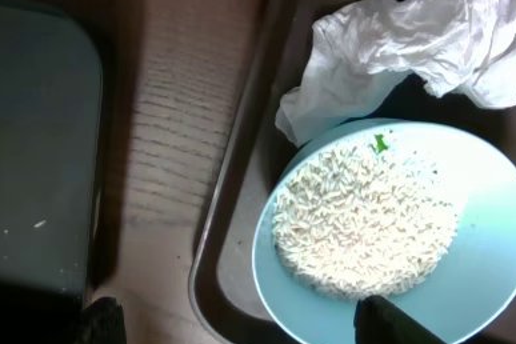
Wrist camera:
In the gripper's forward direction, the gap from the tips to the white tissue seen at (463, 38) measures 0.094 m.
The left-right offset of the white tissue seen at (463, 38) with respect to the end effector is 0.085 m to the right.
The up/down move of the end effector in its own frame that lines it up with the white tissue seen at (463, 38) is 0.045 m up.
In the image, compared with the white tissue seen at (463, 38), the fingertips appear lower.
